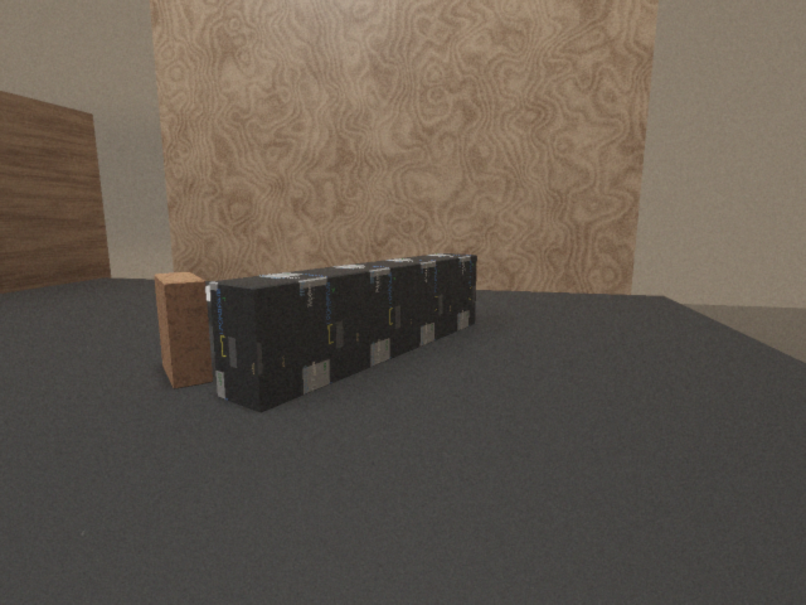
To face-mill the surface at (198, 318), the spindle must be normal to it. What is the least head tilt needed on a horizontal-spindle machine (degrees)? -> 0 deg
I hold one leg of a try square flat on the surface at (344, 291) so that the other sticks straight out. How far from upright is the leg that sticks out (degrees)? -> 90 deg
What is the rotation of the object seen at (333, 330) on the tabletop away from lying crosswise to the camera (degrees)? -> 55 deg
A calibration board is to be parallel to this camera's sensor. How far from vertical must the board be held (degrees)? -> 11 deg
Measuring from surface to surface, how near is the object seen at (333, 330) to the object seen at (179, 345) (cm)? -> 2.4 cm
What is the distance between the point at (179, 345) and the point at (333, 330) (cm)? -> 8.9 cm
